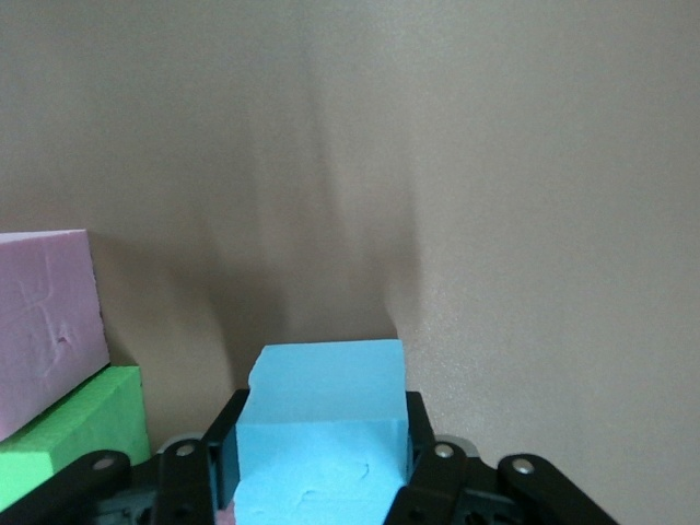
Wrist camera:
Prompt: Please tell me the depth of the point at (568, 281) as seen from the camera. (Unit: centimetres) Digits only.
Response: 18.1

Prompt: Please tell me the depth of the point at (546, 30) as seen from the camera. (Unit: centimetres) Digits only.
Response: 16.1

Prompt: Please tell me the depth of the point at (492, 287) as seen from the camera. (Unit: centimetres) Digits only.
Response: 18.0

